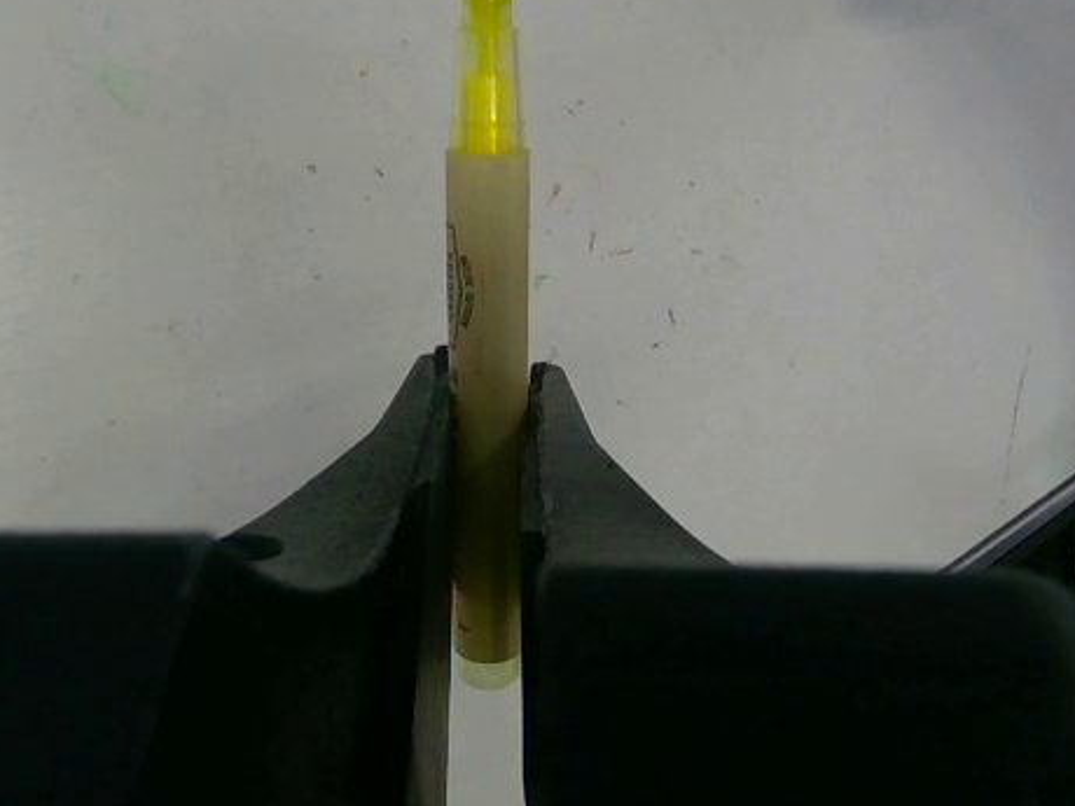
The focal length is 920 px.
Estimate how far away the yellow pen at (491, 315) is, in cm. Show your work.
Actual size ≈ 1.0 cm
Edges: (449, 315), (526, 315)
Size in the image = 526 - 449 = 77 px
Depth = focal length × actual size / size in the image = 920 × 1.0 / 77 = 11.9 cm
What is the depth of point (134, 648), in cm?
3.3
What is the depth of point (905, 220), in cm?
49.6
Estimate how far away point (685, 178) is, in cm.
42.5
